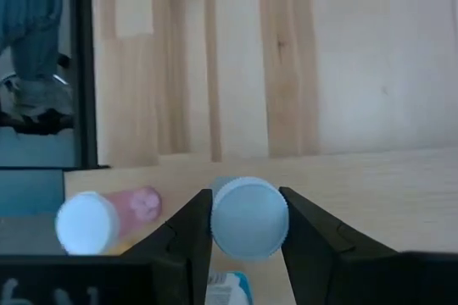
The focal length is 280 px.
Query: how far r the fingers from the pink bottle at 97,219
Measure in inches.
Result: 2.4
